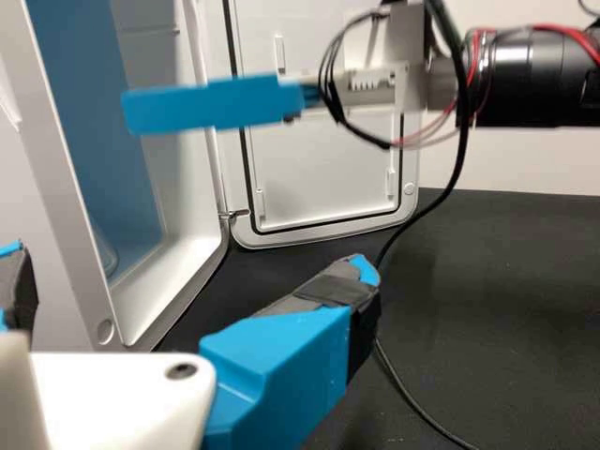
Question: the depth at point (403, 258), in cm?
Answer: about 50.1 cm

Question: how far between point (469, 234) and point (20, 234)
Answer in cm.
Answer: about 48.4 cm

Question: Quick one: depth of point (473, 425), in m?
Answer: about 0.285 m

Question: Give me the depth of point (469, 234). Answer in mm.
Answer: about 545 mm

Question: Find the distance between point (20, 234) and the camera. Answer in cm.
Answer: about 27.1 cm

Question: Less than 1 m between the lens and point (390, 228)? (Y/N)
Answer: Y

